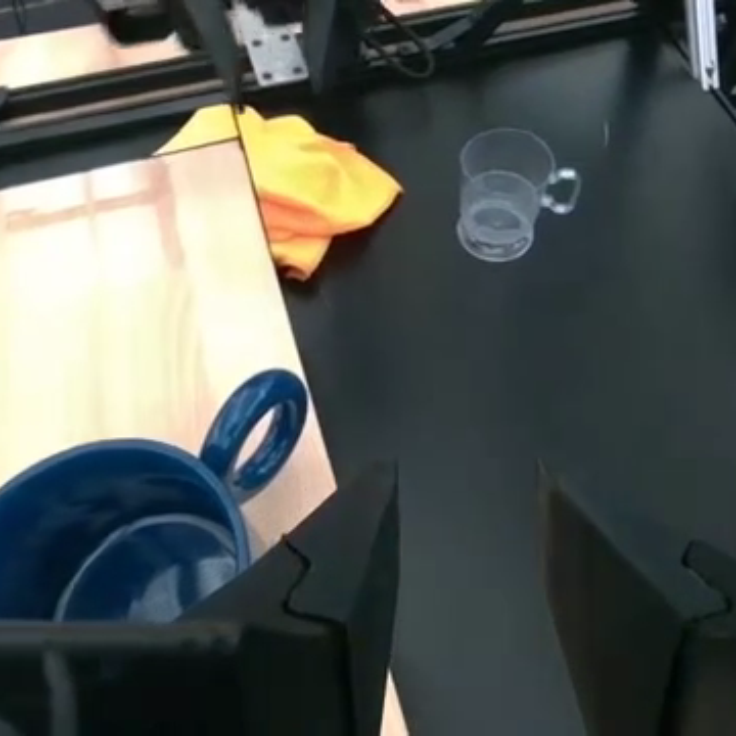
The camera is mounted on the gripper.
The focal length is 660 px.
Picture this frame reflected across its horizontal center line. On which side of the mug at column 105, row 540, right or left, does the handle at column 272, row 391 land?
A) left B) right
B)
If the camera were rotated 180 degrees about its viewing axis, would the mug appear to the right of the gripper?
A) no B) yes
B)
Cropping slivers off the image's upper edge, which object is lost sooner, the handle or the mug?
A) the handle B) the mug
A)
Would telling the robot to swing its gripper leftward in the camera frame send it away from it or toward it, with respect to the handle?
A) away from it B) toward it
B)
